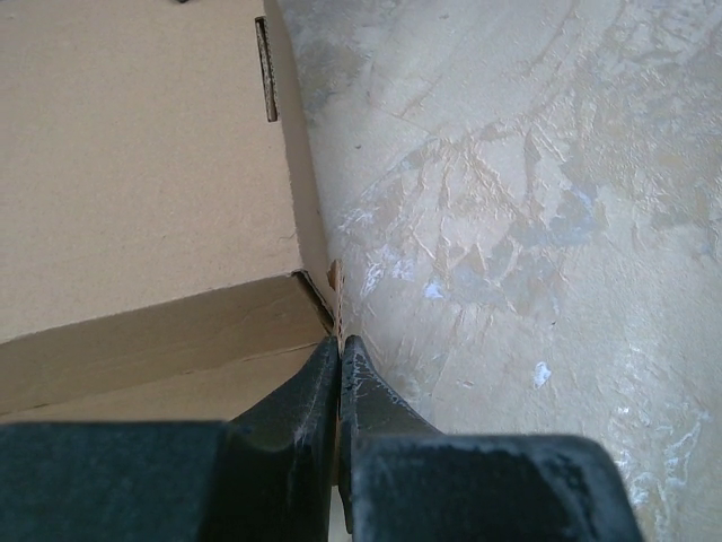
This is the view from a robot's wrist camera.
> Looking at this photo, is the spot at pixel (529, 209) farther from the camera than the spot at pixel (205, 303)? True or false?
True
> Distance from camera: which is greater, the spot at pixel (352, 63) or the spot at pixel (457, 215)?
spot at pixel (352, 63)
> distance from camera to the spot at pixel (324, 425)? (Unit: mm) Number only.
77
